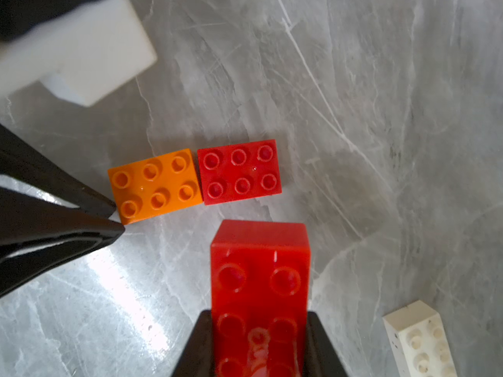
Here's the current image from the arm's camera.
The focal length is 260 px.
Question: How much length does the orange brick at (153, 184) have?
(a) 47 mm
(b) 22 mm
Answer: (a)

